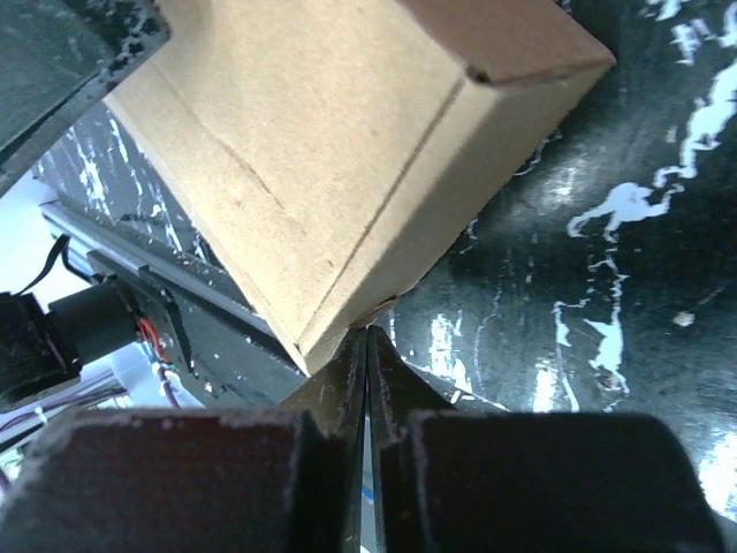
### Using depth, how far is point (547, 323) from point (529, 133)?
2.4 inches.

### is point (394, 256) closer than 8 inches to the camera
Yes.

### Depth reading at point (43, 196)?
23.6 inches.

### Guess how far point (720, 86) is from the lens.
3.3 inches.

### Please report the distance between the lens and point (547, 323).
5.1 inches.

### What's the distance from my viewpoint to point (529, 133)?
3.6 inches.

